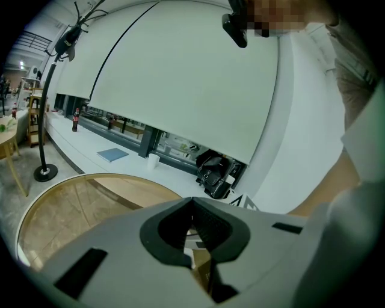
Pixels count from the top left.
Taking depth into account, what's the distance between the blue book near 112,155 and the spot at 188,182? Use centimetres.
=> 63.6cm
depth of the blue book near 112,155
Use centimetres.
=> 56.8cm
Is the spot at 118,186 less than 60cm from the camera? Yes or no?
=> Yes
